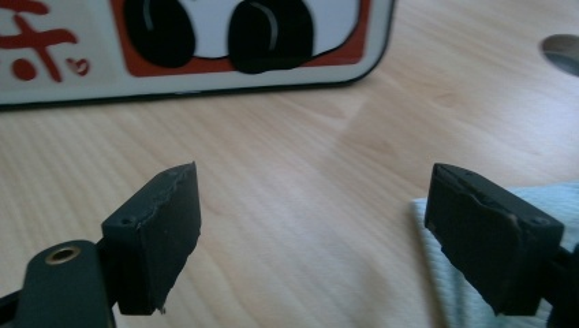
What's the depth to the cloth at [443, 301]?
11.9 cm
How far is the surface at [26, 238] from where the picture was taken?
14.5 cm
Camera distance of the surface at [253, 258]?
13.8 cm
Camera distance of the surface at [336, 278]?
13.3 cm
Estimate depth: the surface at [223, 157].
16.9 cm
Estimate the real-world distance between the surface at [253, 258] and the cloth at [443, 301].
8.2 cm
